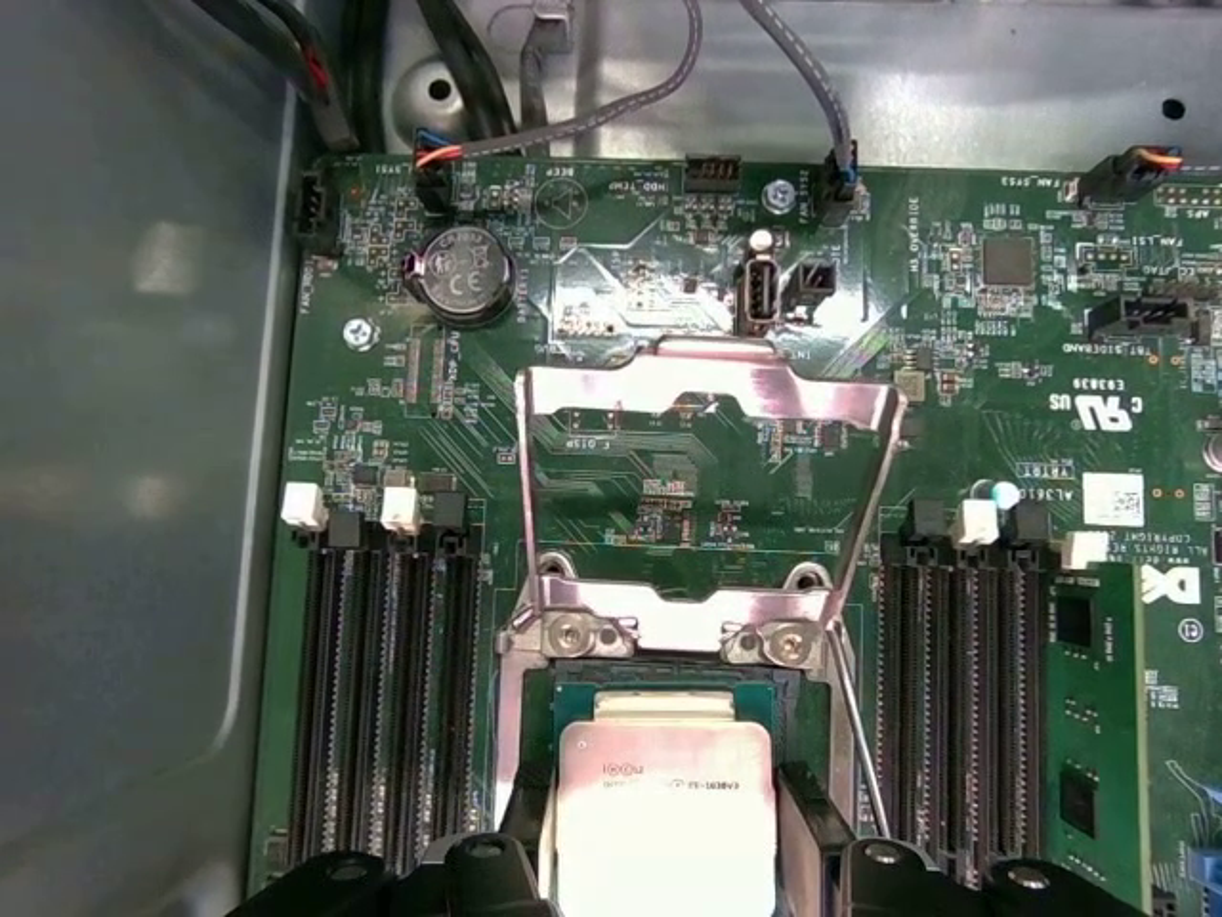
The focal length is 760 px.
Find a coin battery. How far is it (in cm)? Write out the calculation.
Position in the image: (463, 274)
Edge pixels: (428, 241), (501, 313)
Apparent size = sqrt((501 - 428)**2 + (313 - 241)**2) = 103 px
Real size ~ 2.3 cm
Depth = focal length * real size / apparent size = 760 * 2.3 / 103 = 17.0 cm
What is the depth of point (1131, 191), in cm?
16.6
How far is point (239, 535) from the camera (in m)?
0.161
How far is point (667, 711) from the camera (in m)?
0.147
